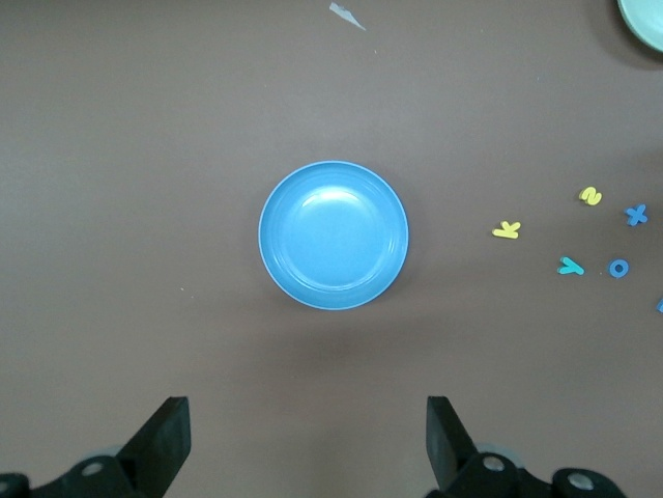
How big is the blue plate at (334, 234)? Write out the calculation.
Physical span: about 19.8 cm
Edges: (258, 235), (408, 235)
Apparent span = 408 - 258 = 150 px
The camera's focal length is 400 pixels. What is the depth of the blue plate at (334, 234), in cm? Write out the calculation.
Depth = focal length * physical span / apparent span = 400 * 19.8 / 150 = 52.8 cm
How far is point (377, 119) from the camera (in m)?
0.531
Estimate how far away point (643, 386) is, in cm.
56.8
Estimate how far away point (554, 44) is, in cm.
51.0
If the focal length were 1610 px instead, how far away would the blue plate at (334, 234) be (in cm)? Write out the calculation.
Depth = focal length * physical span / apparent span = 1610 * 19.8 / 150 = 212.5 cm
